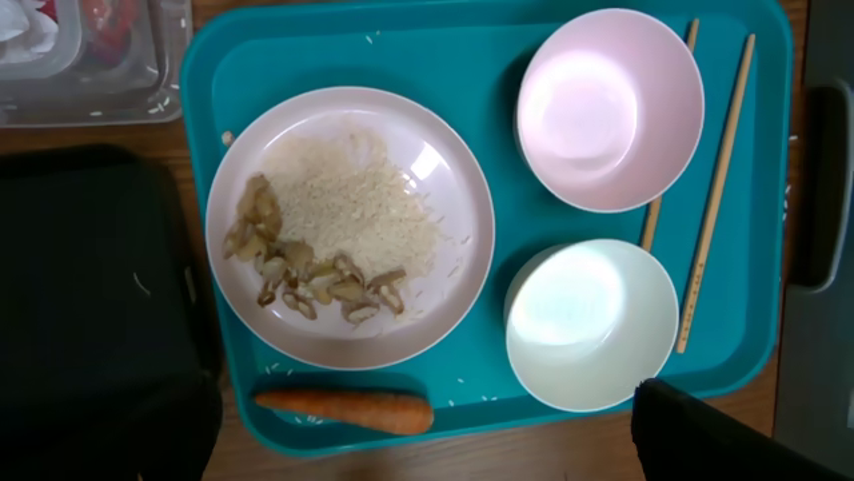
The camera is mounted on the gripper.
Prompt: How far away is the round white plate at 350,344 from the hand's fingertips (millimeters)? Just the number.
Response: 227

Prompt: How far away is the teal plastic serving tray at 482,54 from the hand's fingertips (millimeters)? Just the number.
Response: 256

Prompt: How far away is the small orange stick at 344,409 from the hand's fingertips (millimeters)? Just the number.
Response: 230

